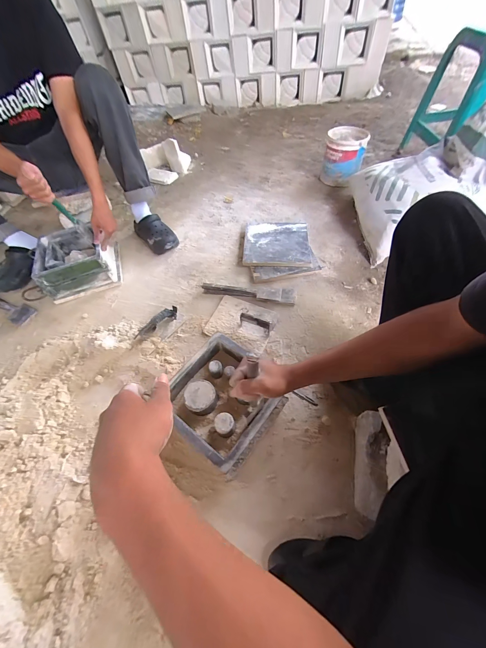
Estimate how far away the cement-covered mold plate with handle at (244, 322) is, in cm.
84.9
